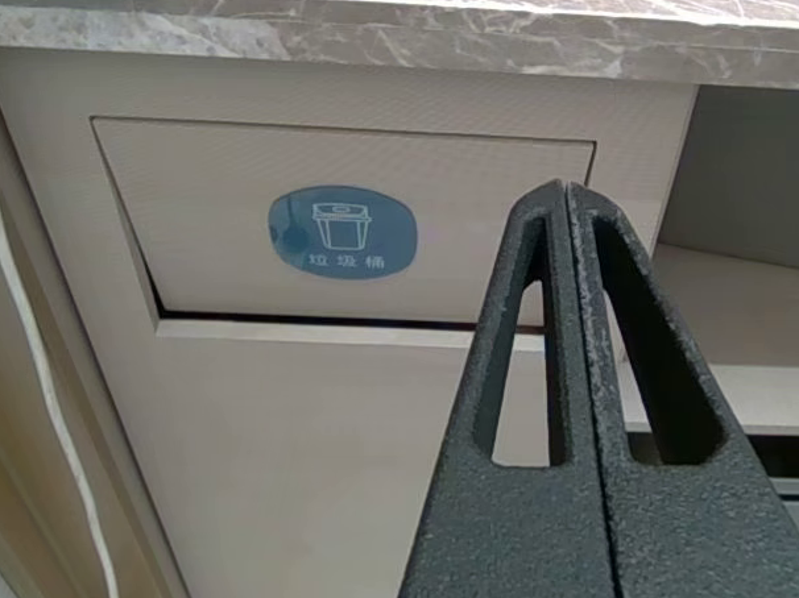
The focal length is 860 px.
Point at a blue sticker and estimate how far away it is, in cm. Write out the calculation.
Pixel: (340, 228)
Edge pixels: (269, 232), (417, 232)
Apparent size = 417 - 269 = 148 px
Real size ≈ 10.3 cm
Distance = focal length · real size / apparent size = 860 · 10.3 / 148 = 59.9 cm
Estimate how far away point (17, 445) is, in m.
0.68
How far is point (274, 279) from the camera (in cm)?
64.0
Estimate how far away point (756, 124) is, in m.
0.78
